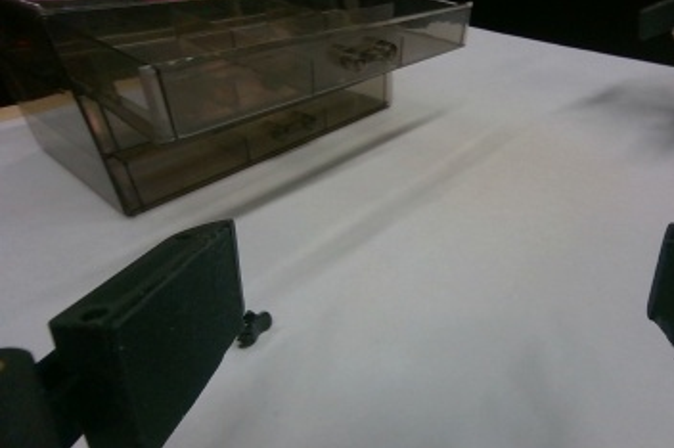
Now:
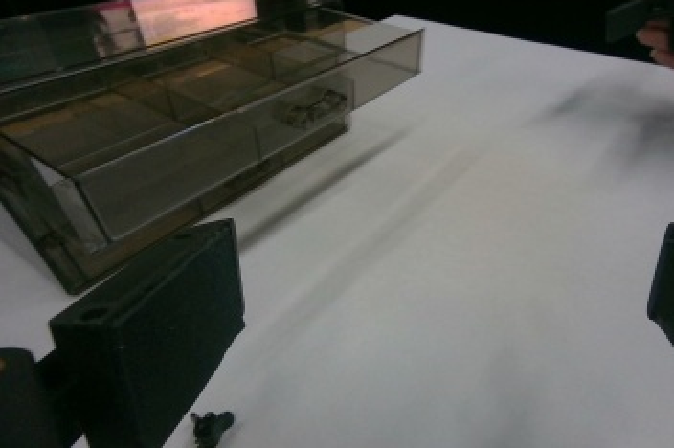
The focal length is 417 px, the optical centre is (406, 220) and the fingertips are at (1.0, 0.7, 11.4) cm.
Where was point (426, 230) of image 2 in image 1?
[460, 190]
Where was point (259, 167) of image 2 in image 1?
[305, 124]
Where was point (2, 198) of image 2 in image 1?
[83, 111]
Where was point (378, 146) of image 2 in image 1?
[417, 121]
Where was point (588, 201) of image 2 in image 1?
[620, 178]
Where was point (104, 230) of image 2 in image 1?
[173, 125]
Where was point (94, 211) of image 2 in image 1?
[168, 103]
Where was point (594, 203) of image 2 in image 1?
[626, 180]
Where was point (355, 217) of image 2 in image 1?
[393, 175]
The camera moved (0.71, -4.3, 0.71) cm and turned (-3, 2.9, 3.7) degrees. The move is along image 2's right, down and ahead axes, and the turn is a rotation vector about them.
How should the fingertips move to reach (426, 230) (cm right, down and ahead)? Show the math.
Match in image 1: (460, 190)
Lens distortion: small
Corrected for the turn = (460, 190) rotated by (3, -2.9, -3.7) degrees = (436, 165)
Parallax in y = 165 − 230 = -65 px
Pixels from centre = 165 − 220 = -55 px
Depth = (focal length × move down − pixels from centre × move ahead) ÷ parallax = (417 × (-4.3) − (-55) × 0.71) ÷ (-65) = (-1793.1 − (-39.05)) ÷ (-65) = -1754.05 ÷ (-65) = 27.0 cm
Right of the camera = (x − centre x) × depth ÷ focal length = (426 − 406) × 27.0 ÷ 417 = 1.3 cm
Down from the camera = (y − centre y) × depth ÷ focal length = (230 − 220) × 27.0 ÷ 417 = 0.6 cm
Offset = (right, down, depth) − fingertips = (1.3, 0.6, 27.0) − (1.0, 0.7, 11.4) = (0.3, -0.1, 15.6) cm
Between the fingers? no
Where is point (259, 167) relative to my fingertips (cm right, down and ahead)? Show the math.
Match in image 1: (305, 124)
Lens distortion: small
Corrected for the turn = (305, 124) rotated by (3, -2.9, -3.7) degrees = (274, 107)
Parallax in y = 107 − 167 = -60 px
Pixels from centre = 107 − 220 = -113 px
Depth = (focal length × move down − pixels from centre × move ahead) ÷ parallax = (417 × (-4.3) − (-113) × 0.71) ÷ (-60) = (-1793.1 − (-80.23)) ÷ (-60) = -1712.87 ÷ (-60) = 28.5 cm
Right of the camera = (x − centre x) × depth ÷ focal length = (259 − 406) × 28.5 ÷ 417 = -10.0 cm
Down from the camera = (y − centre y) × depth ÷ focal length = (167 − 220) × 28.5 ÷ 417 = -3.6 cm
Offset = (right, down, depth) − fingertips = (-10.0, -3.6, 28.5) − (1.0, 0.7, 11.4) = (-11.0, -4.3, 17.1) cm
Between the fingers? no
